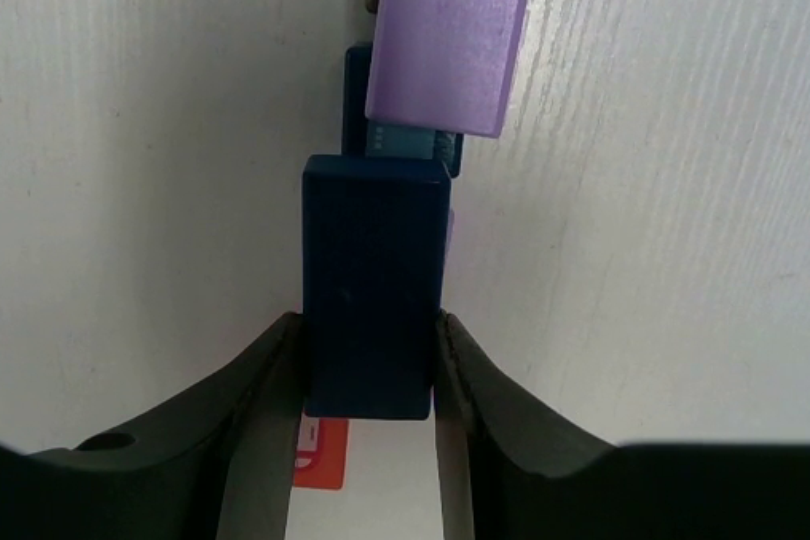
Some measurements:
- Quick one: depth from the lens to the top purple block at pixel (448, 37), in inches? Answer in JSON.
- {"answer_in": 5.1}
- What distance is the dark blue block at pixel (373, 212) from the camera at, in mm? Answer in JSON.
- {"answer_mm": 128}
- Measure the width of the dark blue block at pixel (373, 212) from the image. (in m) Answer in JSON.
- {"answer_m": 0.029}
